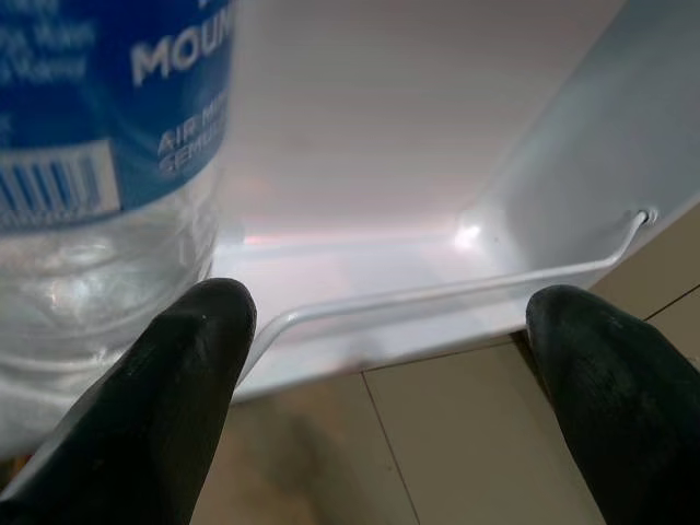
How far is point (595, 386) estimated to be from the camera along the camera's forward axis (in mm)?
74

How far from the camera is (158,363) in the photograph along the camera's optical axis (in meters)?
0.064

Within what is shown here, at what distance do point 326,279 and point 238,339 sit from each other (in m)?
0.121

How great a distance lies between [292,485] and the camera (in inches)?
31.26

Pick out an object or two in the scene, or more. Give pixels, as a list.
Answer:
- thin wire rail [459,290]

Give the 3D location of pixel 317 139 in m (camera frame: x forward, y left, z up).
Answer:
(0.159, 0.013, 0.044)

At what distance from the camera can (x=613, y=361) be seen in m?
0.070

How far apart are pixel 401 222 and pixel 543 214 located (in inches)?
2.91

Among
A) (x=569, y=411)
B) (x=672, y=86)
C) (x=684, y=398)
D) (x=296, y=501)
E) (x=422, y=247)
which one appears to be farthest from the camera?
(x=296, y=501)

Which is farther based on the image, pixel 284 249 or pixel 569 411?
pixel 284 249

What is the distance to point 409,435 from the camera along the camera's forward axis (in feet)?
2.878

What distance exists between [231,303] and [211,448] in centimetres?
2.7

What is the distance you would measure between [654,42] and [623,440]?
0.176 m

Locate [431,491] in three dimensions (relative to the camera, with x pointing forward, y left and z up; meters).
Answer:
(0.838, -0.148, -0.434)

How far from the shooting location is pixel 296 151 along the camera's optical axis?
0.521 feet

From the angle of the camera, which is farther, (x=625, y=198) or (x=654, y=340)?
(x=625, y=198)

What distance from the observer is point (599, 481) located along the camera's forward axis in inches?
2.87

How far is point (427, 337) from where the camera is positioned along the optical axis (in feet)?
0.736
